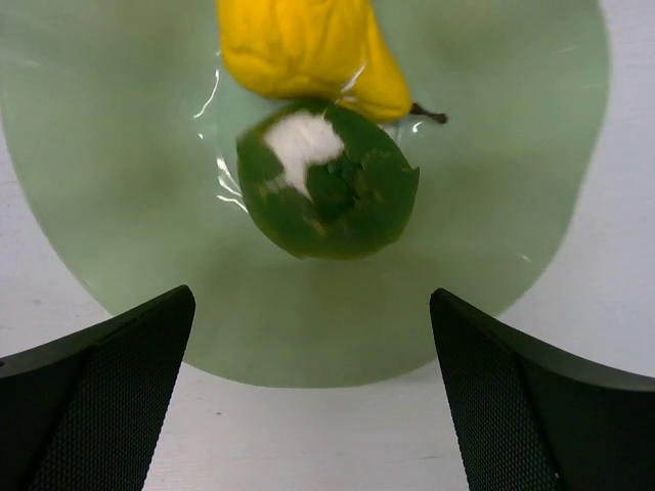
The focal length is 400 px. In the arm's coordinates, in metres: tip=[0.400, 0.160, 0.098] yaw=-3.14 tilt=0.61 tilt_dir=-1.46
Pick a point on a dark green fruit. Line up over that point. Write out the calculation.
Dark green fruit: pixel (328, 194)
Spot straight below the gripper: (327, 242)
Offset right in the image: about 0.005 m
Offset up in the image: about 0.035 m
Image right, in the arm's axes = (cos(yaw), sin(yaw)) = (cos(-3.14), sin(-3.14)) = (-1.000, -0.002)
Image up, in the arm's axes = (-sin(yaw), cos(yaw)) = (0.002, -1.000)
Move = offset right * image right + offset up * image up = 0.005 * (-1.000, -0.002) + 0.035 * (0.002, -1.000) = (-0.005, -0.035) m
Target = tip + move = (0.400, 0.160) + (-0.005, -0.035) = (0.395, 0.125) m
Length of the move = sqrt((-0.005)^2 + (-0.035)^2) = 0.035 m
Lined up already (within 0.02 m)? 0.035 >= 0.02, so no
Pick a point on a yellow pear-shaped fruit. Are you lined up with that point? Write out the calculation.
Yellow pear-shaped fruit: pixel (307, 51)
Spot straight below the gripper: (327, 242)
Offset right in the image: about -0.003 m
Offset up in the image: about 0.086 m
Image right, in the arm's axes = (cos(yaw), sin(yaw)) = (cos(-3.14), sin(-3.14)) = (-1.000, -0.002)
Image up, in the arm's axes = (-sin(yaw), cos(yaw)) = (0.002, -1.000)
Move = offset right * image right + offset up * image up = -0.003 * (-1.000, -0.002) + 0.086 * (0.002, -1.000) = (0.003, -0.086) m
Target = tip + move = (0.400, 0.160) + (0.003, -0.086) = (0.403, 0.074) m
Length of the move = sqrt(0.003^2 + (-0.086)^2) = 0.086 m
Lined up (within 0.02 m)? 0.086 >= 0.02, so no
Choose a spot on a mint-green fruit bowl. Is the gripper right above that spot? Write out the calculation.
Mint-green fruit bowl: pixel (492, 205)
Spot straight below the gripper: (327, 242)
Offset right in the image: about 0.076 m
Offset up in the image: about 0.029 m
Image right, in the arm's axes = (cos(yaw), sin(yaw)) = (cos(-3.14), sin(-3.14)) = (-1.000, -0.002)
Image up, in the arm's axes = (-sin(yaw), cos(yaw)) = (0.002, -1.000)
Move = offset right * image right + offset up * image up = 0.076 * (-1.000, -0.002) + 0.029 * (0.002, -1.000) = (-0.076, -0.029) m
Target = tip + move = (0.400, 0.160) + (-0.076, -0.029) = (0.324, 0.131) m
Length of the move = sqrt((-0.076)^2 + (-0.029)^2) = 0.081 m
Lined up (within 0.02 m)? 0.081 >= 0.02, so no
